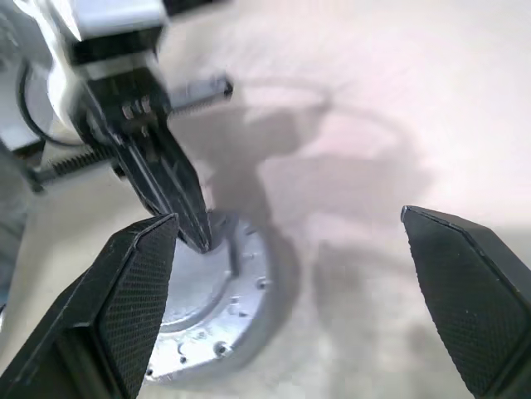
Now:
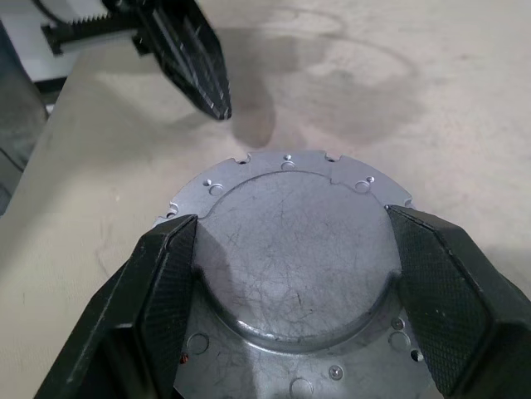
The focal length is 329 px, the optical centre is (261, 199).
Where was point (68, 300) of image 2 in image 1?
hidden
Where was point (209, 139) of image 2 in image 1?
hidden
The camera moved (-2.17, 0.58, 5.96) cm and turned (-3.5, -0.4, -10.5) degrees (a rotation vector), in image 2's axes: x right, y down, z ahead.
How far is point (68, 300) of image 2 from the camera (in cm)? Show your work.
In image 1: hidden, so can't triangulate
Depth by eye: about 12.7 cm
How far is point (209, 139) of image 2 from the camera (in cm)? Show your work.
In image 1: hidden, so can't triangulate
Depth by eye: about 18.3 cm
